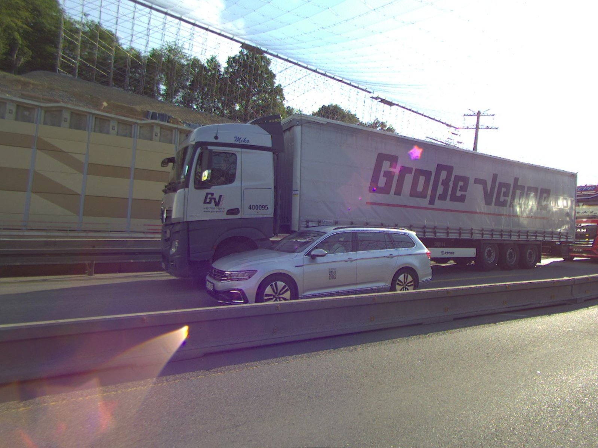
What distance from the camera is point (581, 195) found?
17303mm

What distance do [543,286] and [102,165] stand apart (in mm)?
49176

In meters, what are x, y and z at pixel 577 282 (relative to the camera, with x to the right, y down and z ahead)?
(6.14, 1.23, 7.77)

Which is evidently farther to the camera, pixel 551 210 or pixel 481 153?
pixel 551 210

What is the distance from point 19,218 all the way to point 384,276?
47060mm

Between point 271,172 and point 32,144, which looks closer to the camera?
point 271,172

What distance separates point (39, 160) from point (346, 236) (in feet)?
156

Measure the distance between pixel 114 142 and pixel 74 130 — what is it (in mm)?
4250

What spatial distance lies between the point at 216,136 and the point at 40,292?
4.51 m

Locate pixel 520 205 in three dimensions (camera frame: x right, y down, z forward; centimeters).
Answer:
(845, -67, 1358)

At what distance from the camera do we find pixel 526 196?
45.4 ft

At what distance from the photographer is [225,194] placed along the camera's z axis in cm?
829

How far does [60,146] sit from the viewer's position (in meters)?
44.4

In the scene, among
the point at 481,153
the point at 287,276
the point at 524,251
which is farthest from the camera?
the point at 524,251

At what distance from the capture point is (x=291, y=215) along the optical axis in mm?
9114

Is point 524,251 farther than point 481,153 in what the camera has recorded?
Yes

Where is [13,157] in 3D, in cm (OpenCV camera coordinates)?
(-3104, -697, 4213)

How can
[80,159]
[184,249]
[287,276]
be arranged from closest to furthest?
[287,276], [184,249], [80,159]

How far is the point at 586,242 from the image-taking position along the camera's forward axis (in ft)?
54.2

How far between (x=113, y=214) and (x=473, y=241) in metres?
44.0

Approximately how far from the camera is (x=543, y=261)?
15.7 meters

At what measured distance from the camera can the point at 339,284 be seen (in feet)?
21.9

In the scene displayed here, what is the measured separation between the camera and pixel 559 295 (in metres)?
7.29
